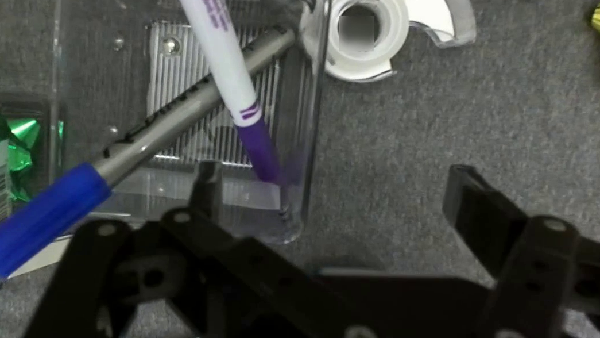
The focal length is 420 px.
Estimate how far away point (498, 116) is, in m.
0.229
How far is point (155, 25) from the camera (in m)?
0.230
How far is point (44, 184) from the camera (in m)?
0.241
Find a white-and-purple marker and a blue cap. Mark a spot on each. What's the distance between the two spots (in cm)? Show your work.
White-and-purple marker: pixel (217, 46), depth ≈ 16.3 cm
Blue cap: pixel (18, 238), depth ≈ 14.5 cm
Gap in the image plane ≈ 9.6 cm
Depth gap = 16.3 - 14.5 = 1.8 cm
Distance = √(gap in the image plane² + depth gap²) = √(9.6² + 1.8²) = 9.8 cm
